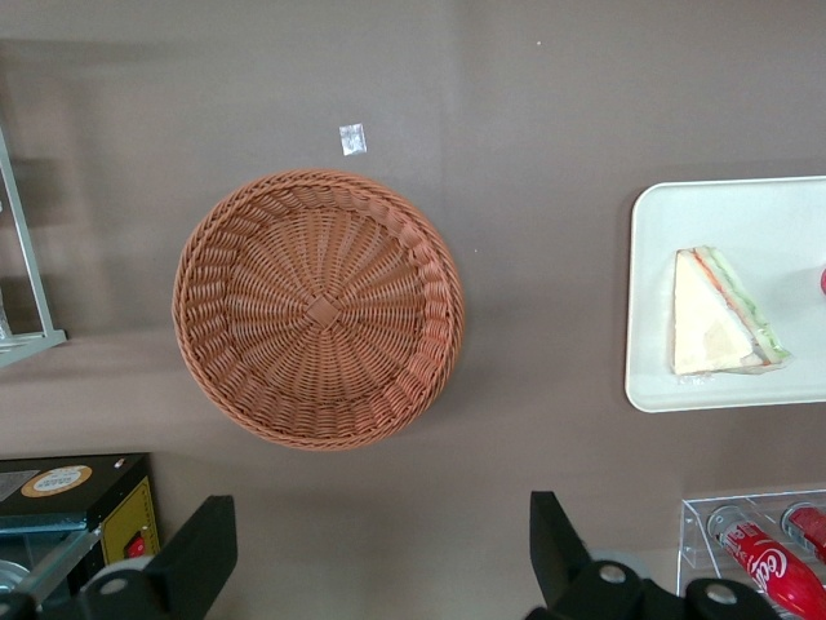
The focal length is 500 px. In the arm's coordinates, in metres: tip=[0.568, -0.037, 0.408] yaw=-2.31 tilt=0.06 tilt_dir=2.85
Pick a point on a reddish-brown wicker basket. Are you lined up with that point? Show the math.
Reddish-brown wicker basket: at (319, 306)
Where the gripper would land: (393, 285)
Gap right in the image ≈ -0.081 m
Gap up in the image ≈ -0.021 m
Image right, in the arm's axes = (cos(yaw), sin(yaw)) = (cos(-2.31), sin(-2.31)) = (-0.674, -0.739)
Image up, in the arm's axes = (-sin(yaw), cos(yaw)) = (0.739, -0.674)
Move = gap right * image right + gap up * image up = -0.081 * (-0.674, -0.739) + (-0.021) * (0.739, -0.674) = (0.039, 0.074) m
Target = tip + move = (0.568, -0.037) + (0.039, 0.074) = (0.607, 0.037) m
Distance to move = sqrt(0.039^2 + 0.074^2) = 0.084 m
Lined up (within 0.02 m)? 0.084 >= 0.02, so no
